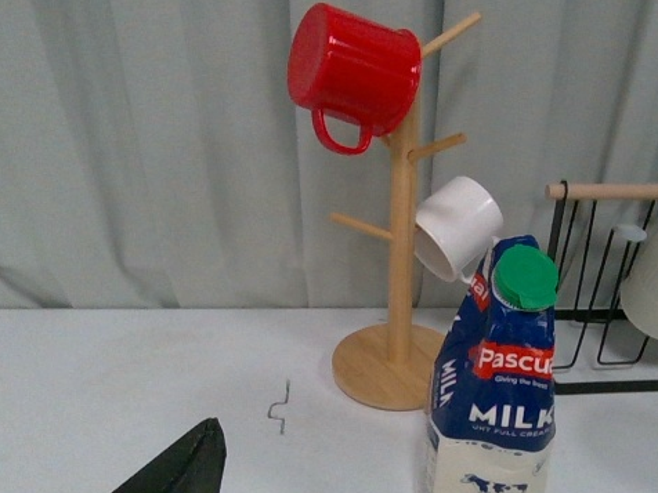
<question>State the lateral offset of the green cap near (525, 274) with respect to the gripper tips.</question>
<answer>right 0.056 m</answer>
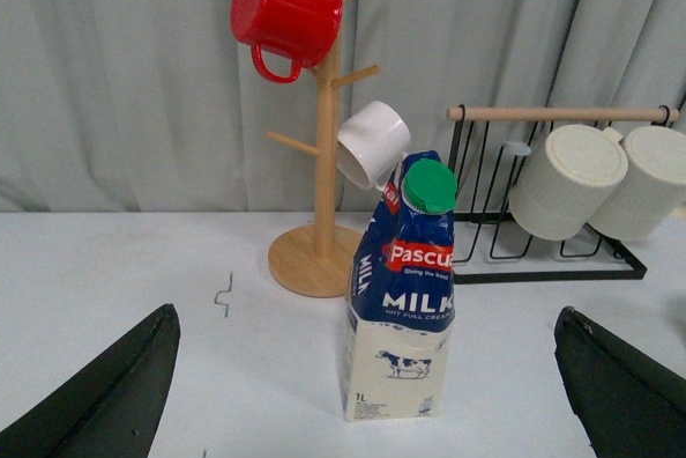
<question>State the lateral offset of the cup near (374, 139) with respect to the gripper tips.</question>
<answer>right 0.050 m</answer>
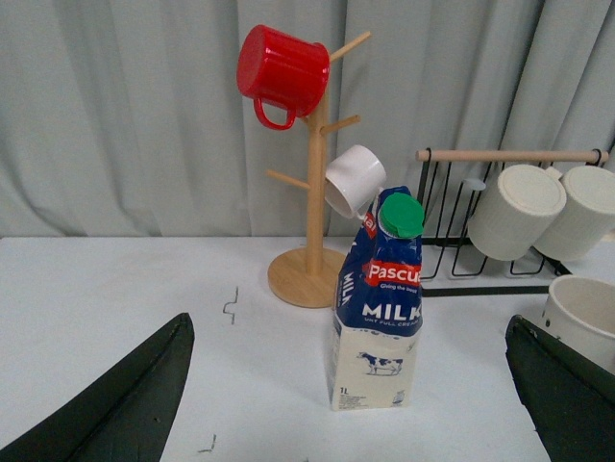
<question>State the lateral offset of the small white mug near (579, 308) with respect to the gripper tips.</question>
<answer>right 0.289 m</answer>
